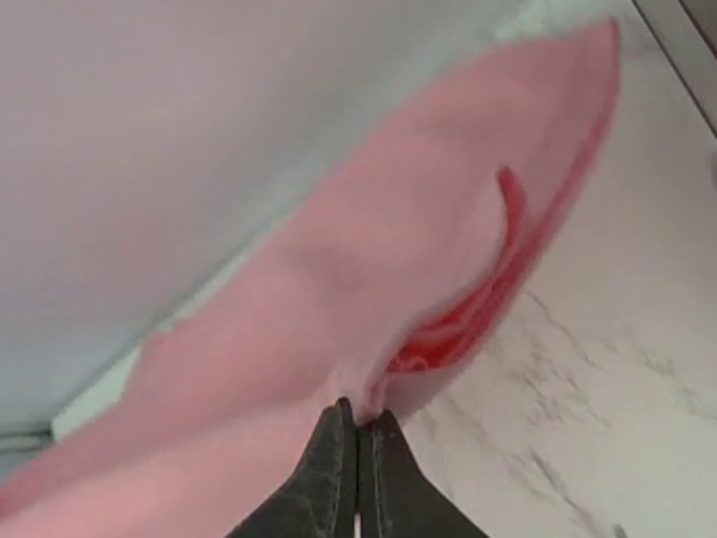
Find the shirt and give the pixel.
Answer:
(399,270)

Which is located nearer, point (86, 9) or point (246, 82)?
point (86, 9)

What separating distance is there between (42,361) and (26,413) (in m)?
0.158

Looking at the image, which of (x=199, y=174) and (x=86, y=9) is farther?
(x=199, y=174)

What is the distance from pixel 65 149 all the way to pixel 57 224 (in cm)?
9.6

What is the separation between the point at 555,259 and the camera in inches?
19.13

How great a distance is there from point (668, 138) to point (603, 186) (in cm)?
4.4

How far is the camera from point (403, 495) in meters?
0.098

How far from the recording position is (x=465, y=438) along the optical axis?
52.4 cm

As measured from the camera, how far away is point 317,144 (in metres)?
0.605

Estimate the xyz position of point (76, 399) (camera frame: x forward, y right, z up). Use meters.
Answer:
(0.949, -0.330, -0.153)

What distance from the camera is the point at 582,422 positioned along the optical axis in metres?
0.463

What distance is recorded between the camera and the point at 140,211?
2.047 ft

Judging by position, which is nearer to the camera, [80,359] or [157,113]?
[157,113]

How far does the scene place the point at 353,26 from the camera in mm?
495

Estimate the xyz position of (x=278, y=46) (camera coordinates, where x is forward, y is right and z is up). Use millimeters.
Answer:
(493, -48, 132)

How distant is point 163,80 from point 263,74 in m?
0.062

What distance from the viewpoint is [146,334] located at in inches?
33.10
